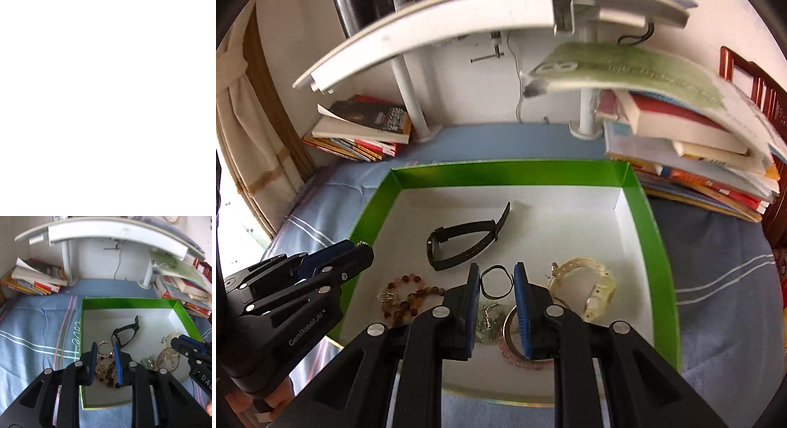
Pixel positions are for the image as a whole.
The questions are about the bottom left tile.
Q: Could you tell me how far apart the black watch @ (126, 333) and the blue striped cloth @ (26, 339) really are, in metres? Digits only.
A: 0.265
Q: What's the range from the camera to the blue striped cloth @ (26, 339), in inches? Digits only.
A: 8.0
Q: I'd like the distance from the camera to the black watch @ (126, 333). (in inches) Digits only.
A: 9.6
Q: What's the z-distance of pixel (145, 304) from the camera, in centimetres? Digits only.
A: 24.5
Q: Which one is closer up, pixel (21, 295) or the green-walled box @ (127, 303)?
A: green-walled box @ (127, 303)
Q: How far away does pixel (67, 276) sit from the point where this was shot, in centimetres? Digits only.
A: 36.4
